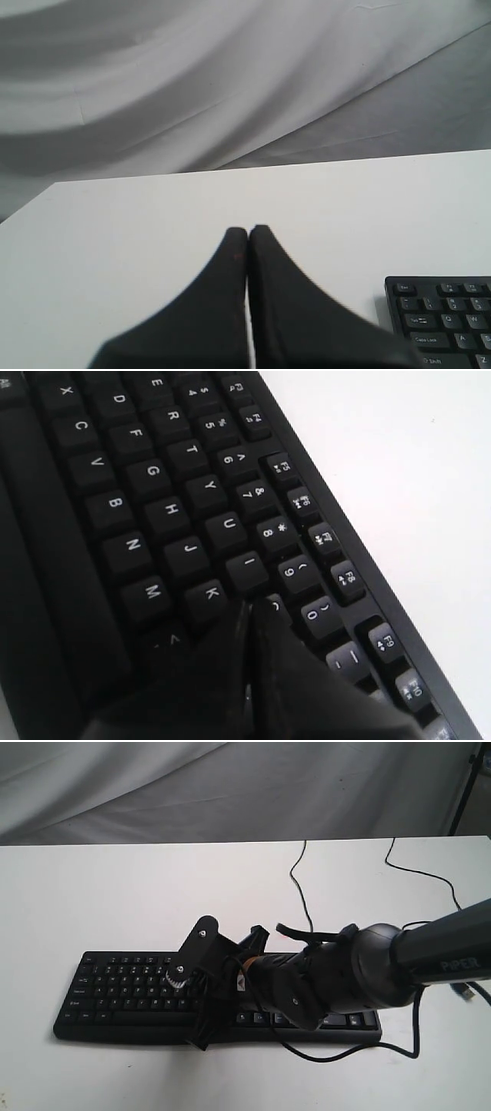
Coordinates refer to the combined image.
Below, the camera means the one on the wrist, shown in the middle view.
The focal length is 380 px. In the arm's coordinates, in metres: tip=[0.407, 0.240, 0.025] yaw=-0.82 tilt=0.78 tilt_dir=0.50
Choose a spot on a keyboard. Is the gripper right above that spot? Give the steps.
Keyboard: pixel (153, 471)
Spot straight below the gripper: (235, 652)
Error right in the picture ≈ -0.037 m
Error up in the picture ≈ 0.070 m
Picture right, in the arm's axes = (cos(yaw), sin(yaw)) = (cos(-0.82), sin(-0.82)) = (0.682, -0.731)
Picture up, in the arm's axes = (-sin(yaw), cos(yaw)) = (0.731, 0.682)
Move = error right · picture right + error up · picture up = -0.037 · (0.682, -0.731) + 0.070 · (0.731, 0.682) = (0.026, 0.075) m
Target = tip + move = (0.407, 0.240) + (0.026, 0.075) = (0.433, 0.315) m
Distance to move = √(0.026² + 0.075²) = 0.079 m
Lined up (within 0.02 m)? 0.079 ≥ 0.02, so no
